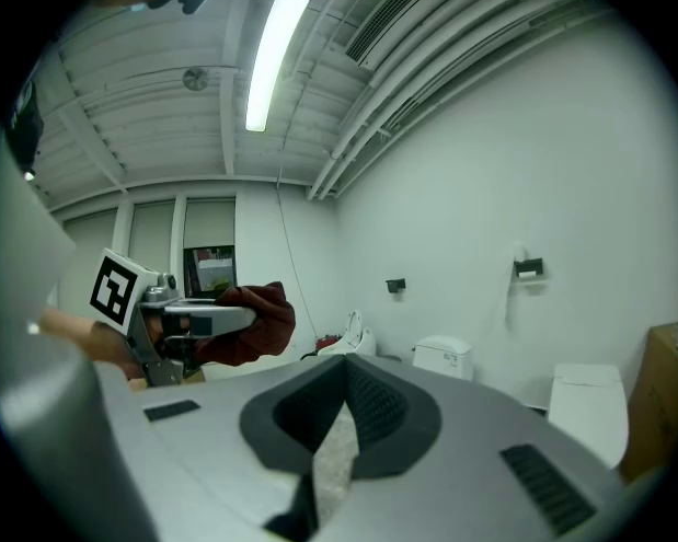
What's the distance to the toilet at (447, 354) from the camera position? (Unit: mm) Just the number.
875
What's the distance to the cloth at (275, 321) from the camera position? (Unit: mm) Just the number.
198
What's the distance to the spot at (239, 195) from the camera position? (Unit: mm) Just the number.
2096
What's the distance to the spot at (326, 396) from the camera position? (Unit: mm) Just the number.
79
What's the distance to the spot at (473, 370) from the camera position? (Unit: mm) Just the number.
946
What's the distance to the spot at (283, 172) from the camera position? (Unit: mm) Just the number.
2206
